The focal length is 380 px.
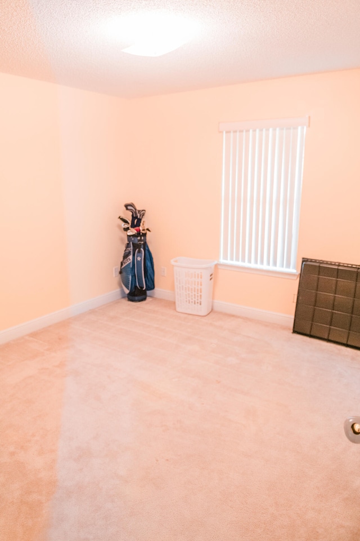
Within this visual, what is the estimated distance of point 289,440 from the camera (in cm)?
214

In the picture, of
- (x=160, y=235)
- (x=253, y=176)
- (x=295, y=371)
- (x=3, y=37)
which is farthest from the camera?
(x=160, y=235)

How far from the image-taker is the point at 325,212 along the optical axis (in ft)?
11.1

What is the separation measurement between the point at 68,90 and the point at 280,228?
8.02 ft

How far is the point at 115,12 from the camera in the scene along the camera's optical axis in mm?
1913

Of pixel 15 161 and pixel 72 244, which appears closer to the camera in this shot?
pixel 15 161

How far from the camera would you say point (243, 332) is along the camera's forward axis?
3.62 meters

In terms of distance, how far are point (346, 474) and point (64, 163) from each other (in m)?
3.42

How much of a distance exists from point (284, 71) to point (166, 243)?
2129mm

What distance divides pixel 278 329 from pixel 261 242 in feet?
2.84

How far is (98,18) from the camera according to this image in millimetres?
1988

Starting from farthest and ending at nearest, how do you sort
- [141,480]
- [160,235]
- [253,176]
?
[160,235] → [253,176] → [141,480]

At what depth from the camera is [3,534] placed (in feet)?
5.19

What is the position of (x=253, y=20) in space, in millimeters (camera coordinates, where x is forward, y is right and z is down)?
(2033, 395, -1341)

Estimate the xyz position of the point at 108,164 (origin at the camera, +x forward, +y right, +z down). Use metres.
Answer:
(4.27, -0.80, -1.19)

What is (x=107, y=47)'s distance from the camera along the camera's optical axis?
8.06 ft

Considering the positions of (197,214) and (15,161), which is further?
(197,214)

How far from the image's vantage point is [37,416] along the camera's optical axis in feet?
7.75

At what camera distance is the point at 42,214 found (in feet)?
11.8

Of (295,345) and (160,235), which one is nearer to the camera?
(295,345)

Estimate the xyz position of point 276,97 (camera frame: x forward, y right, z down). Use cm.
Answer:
(342, 87, -156)

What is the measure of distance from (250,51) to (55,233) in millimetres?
2373

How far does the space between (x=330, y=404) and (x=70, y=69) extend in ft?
10.3
